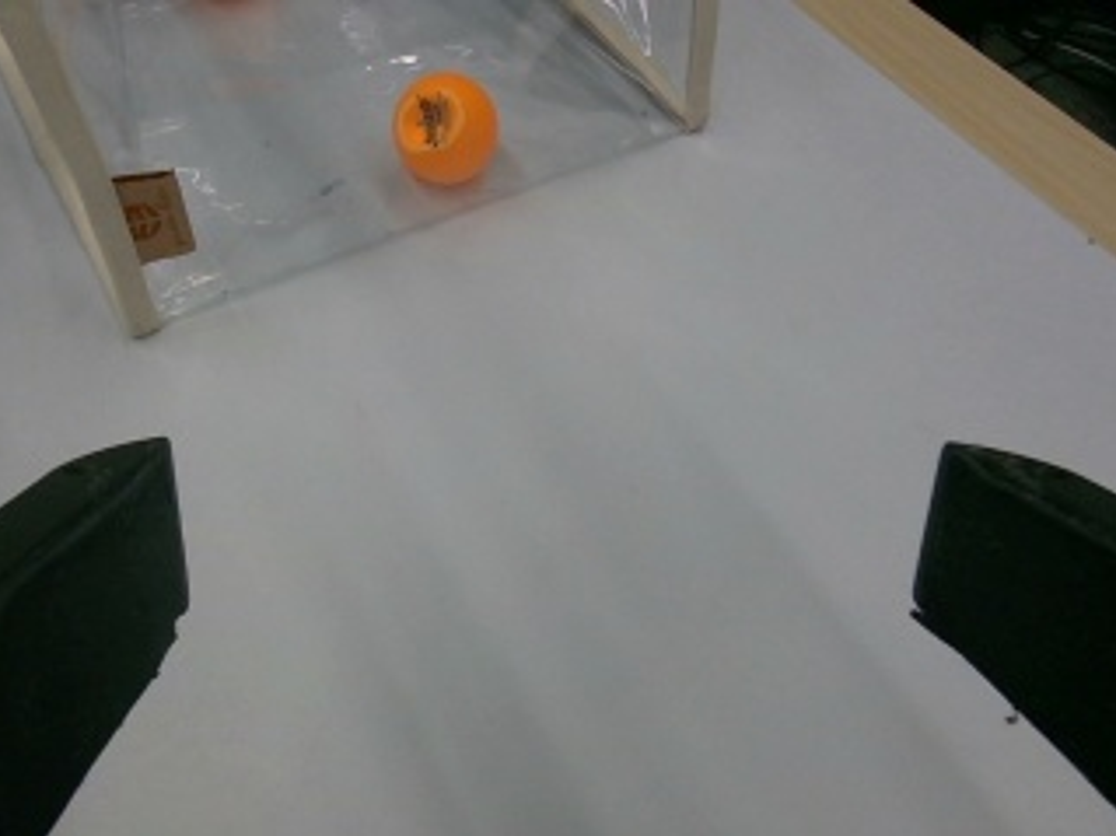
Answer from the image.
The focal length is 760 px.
**The small brown label near (x=152, y=215): how wide, in meters? Answer in a sentence.**
I'd put it at 0.016 m.

**I'm trying to figure out if the ball near (x=446, y=124) or the bag near (x=271, y=120) is closer to the camera. Which? Answer in a sentence.**
The closer one is the ball.

**How far off is the small brown label near (x=152, y=215) from whoever took this picture, in meters? Answer in a sentence.**
The camera is 0.227 m from the small brown label near (x=152, y=215).

**The bag near (x=271, y=120) to the ball near (x=446, y=124), how far, in meters? Tell me briefly.**
About 0.090 m, straight-line.

